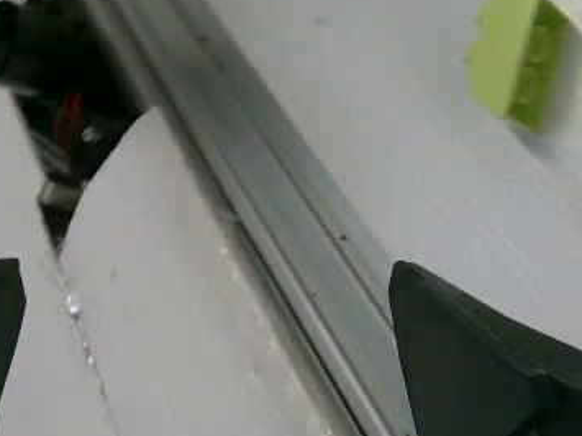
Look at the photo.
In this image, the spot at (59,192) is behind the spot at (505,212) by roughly two hundred eighteen millimetres.
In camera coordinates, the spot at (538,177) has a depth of two hundred fifty-four millimetres.
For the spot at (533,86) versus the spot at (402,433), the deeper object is the spot at (402,433).
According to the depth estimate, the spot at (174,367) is three hundred sixty-five millimetres from the camera.
